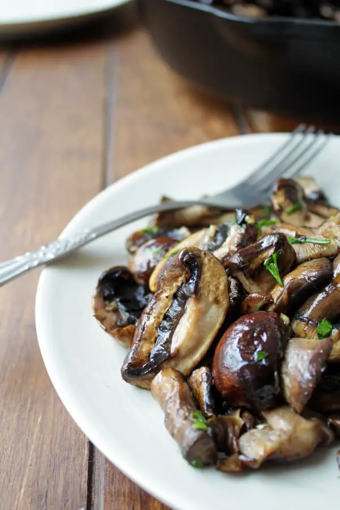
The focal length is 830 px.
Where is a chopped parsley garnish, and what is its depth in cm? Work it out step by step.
Location: (307, 240)
Endpoints: (288, 239), (330, 241)
Size in the image = √((330 - 288)² + (241 - 239)²) = 42 px
Physical size ≈ 1.4 cm
Depth = focal length · physical size / size in the image = 830 · 1.4 / 42 = 27.7 cm
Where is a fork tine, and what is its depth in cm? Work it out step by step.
Location: (285, 161)
Endpoints: (258, 190), (314, 127)
Size in the image = √((314 - 258)² + (190 - 127)²) = 84 px
Physical size ≈ 3.5 cm
Depth = focal length · physical size / size in the image = 830 · 3.5 / 84 = 34.6 cm
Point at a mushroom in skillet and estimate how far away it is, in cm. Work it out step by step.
Location: (179, 318)
Endpoints: (139, 386), (214, 256)
Size in the image = √((214 - 139)² + (386 - 256)²) = 150 px
Physical size ≈ 4.5 cm
Depth = focal length · physical size / size in the image = 830 · 4.5 / 150 = 24.9 cm
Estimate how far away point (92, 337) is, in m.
0.272
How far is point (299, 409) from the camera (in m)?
0.230
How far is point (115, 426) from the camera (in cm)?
24.2
